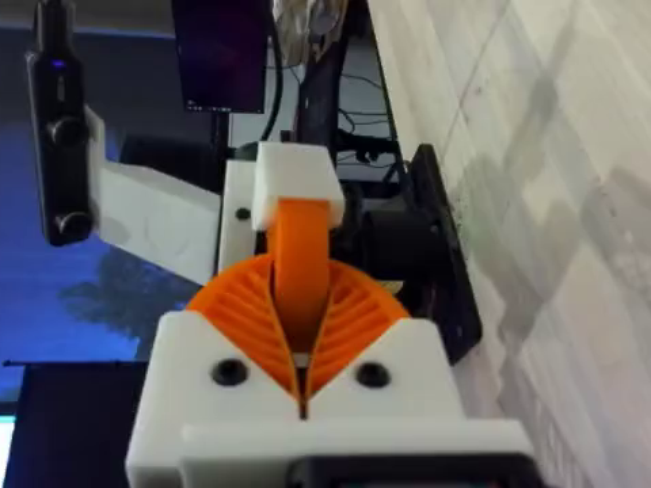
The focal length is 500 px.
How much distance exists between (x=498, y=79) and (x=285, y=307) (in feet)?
0.915

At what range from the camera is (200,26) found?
168.2cm

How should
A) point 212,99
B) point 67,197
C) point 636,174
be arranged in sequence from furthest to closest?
1. point 212,99
2. point 67,197
3. point 636,174

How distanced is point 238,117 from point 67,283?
117.6 centimetres

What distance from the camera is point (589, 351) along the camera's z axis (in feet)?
0.886

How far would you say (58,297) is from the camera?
7.417 feet

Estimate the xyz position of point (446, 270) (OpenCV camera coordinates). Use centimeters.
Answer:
(9.9, 2.2, 41.8)

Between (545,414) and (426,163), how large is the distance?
0.243 m

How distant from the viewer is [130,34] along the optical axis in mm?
3307

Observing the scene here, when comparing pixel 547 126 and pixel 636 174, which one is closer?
pixel 636 174

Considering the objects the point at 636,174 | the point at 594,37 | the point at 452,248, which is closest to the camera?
the point at 636,174

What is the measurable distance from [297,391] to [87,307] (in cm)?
241.1

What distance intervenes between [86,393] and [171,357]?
5.739 feet

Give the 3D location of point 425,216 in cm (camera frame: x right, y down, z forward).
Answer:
(8.8, -2.5, 45.1)

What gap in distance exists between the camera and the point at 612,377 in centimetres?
25.4

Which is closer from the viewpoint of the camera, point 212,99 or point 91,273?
point 212,99

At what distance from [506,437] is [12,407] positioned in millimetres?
2424

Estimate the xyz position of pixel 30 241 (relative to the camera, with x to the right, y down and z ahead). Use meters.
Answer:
(-1.466, -0.010, 2.367)

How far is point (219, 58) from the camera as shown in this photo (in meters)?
1.808

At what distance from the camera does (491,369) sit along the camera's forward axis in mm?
366

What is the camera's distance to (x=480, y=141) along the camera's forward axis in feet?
1.282

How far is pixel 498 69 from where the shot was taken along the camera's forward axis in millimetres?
368

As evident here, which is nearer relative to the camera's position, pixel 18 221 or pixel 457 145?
pixel 457 145
